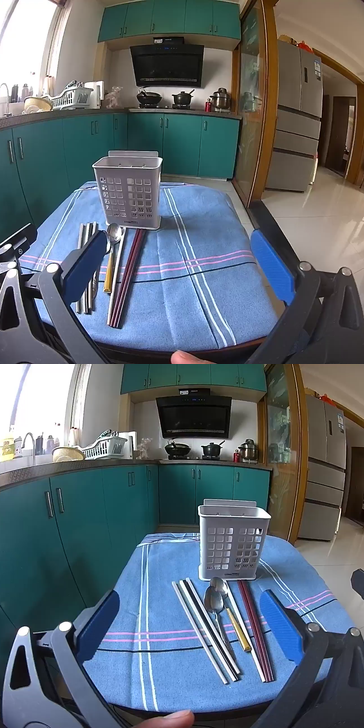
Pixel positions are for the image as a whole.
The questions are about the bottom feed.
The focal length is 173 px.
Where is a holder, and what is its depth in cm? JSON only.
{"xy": [233, 543], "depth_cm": 34.2}
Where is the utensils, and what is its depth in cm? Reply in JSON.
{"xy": [216, 621], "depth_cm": 27.7}
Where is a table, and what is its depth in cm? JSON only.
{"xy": [161, 686], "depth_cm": 16.5}
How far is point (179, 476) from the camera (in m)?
1.83
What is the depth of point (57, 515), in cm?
51.6
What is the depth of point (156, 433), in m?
2.04
